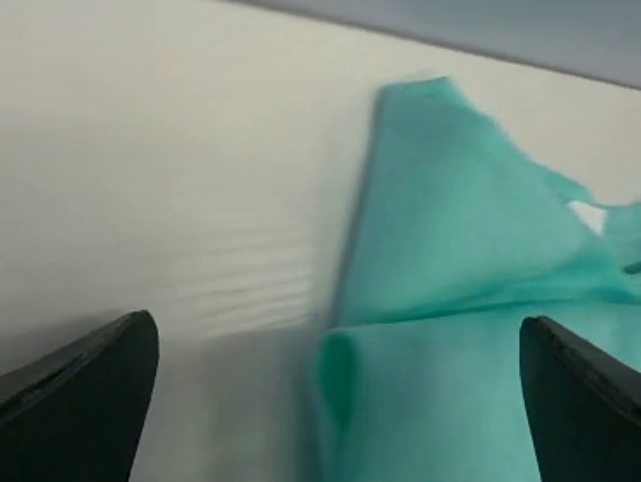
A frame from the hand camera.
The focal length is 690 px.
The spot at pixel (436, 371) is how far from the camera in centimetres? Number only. 18.1
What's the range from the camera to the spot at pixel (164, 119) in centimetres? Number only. 16.4
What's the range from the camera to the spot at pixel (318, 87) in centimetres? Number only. 19.7
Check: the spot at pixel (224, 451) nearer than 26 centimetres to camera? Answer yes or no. Yes.
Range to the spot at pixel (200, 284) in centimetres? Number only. 16.6
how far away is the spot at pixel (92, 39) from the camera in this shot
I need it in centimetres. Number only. 15.5
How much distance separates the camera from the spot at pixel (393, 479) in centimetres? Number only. 17.2
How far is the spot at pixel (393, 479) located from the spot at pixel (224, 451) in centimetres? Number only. 4.3
